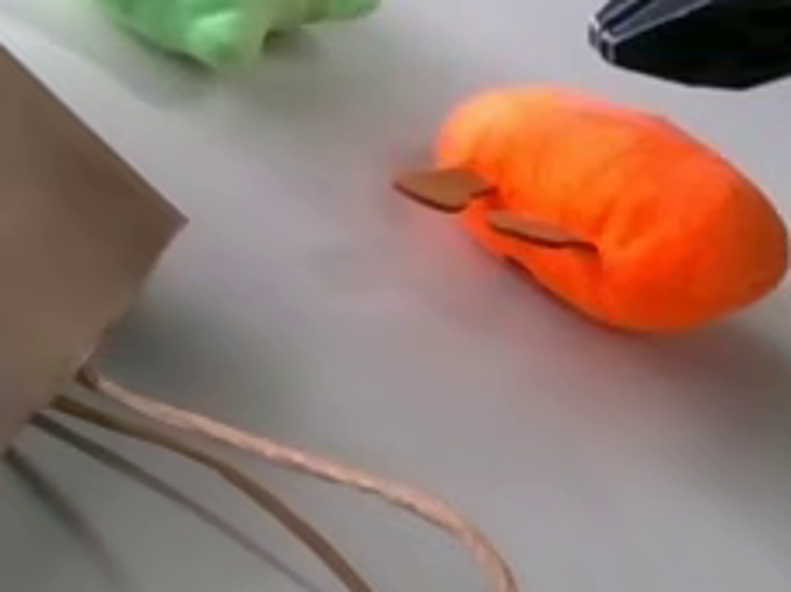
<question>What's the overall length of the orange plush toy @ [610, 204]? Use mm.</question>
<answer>94 millimeters</answer>
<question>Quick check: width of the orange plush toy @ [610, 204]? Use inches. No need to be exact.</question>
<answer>2 inches</answer>
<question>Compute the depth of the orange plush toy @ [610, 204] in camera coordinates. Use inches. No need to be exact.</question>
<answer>13 inches</answer>
